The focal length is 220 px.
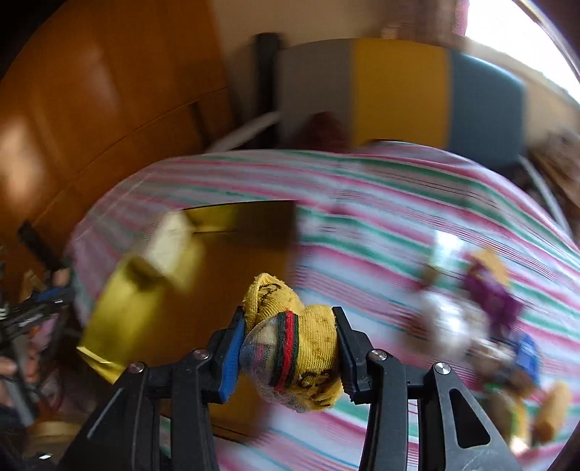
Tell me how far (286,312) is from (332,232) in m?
0.241

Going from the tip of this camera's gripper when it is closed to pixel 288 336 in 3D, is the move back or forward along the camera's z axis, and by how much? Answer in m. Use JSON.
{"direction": "back", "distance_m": 0.044}

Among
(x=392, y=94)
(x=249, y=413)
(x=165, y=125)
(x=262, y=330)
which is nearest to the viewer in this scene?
(x=262, y=330)

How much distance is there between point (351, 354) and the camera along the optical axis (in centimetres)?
7.7

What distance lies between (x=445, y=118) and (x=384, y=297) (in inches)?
32.00

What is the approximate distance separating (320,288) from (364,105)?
0.837 m

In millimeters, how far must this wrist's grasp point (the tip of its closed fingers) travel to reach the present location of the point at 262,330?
41

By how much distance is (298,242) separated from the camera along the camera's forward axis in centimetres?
31.5

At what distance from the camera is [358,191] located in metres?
0.380

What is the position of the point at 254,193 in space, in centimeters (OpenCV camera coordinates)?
(-6.6, -11.9, 42.1)

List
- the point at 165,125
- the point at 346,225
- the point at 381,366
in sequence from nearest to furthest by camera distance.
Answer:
the point at 381,366, the point at 346,225, the point at 165,125

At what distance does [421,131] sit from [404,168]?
50.1 cm

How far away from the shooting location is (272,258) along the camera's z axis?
0.303 m

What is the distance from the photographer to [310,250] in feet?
0.996

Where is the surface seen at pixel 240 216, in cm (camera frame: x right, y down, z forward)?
(-7.6, -6.2, 34.7)

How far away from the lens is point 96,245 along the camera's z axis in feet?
1.404

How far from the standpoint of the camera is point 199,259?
0.323 metres

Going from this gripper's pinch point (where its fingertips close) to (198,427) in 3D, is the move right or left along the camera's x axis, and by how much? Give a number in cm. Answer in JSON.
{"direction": "left", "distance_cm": 2.5}

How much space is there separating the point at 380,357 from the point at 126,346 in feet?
1.065

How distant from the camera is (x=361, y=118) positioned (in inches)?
30.09

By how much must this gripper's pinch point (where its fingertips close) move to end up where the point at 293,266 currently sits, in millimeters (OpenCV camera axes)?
(5, -22, 159)

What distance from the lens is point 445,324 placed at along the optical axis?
20.4 centimetres

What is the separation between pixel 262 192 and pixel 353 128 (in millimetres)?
657

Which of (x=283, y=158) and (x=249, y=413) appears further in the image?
(x=283, y=158)

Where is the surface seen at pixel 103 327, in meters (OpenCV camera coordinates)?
(-0.256, 0.101, 0.219)

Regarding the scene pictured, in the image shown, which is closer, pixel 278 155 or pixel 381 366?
pixel 381 366

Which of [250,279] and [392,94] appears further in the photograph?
[392,94]
